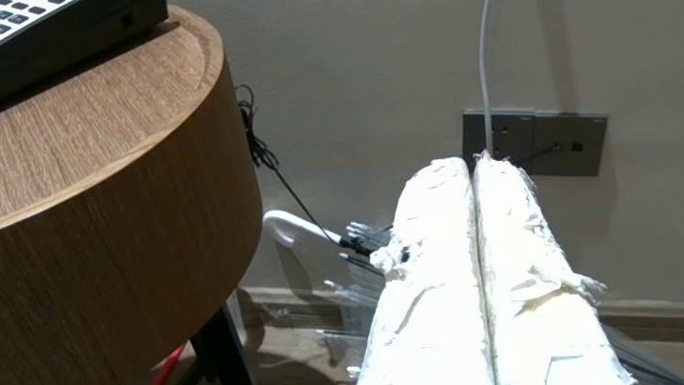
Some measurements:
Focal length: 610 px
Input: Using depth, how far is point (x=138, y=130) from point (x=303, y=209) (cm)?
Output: Around 47 centimeters
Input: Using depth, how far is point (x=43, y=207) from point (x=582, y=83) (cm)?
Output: Around 56 centimeters
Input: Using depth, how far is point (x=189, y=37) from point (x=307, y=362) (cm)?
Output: Around 58 centimeters
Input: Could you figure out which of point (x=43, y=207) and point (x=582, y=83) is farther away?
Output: Point (x=582, y=83)
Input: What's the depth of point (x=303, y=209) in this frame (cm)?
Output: Around 88 centimeters
